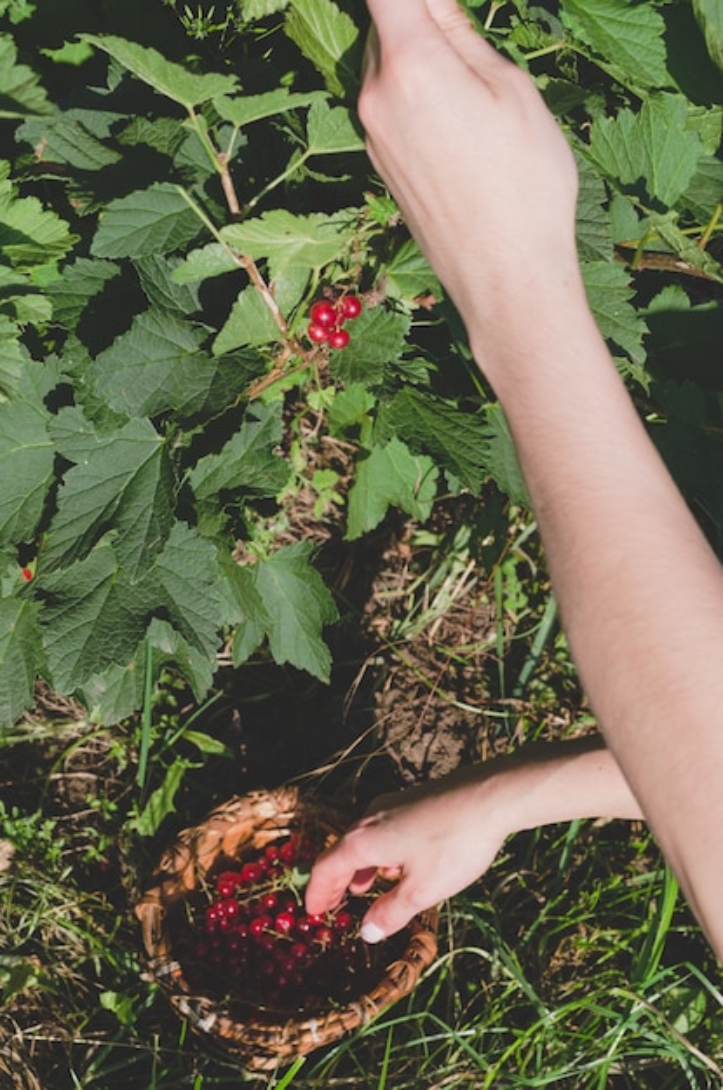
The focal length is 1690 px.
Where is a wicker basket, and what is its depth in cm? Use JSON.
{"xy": [241, 843], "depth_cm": 119.8}
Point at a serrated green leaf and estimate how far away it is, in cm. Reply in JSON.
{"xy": [114, 498], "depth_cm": 96.5}
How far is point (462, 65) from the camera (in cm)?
76.9
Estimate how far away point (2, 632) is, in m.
1.03
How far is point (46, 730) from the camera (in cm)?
121.6
